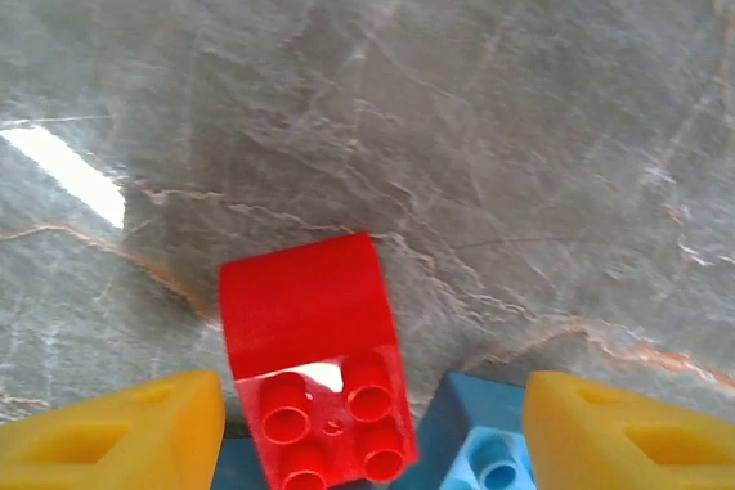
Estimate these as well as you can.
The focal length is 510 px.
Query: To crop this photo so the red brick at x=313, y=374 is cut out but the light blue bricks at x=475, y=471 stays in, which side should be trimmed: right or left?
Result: Left
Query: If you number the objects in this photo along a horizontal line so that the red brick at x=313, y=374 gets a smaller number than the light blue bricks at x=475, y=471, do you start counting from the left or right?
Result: Left
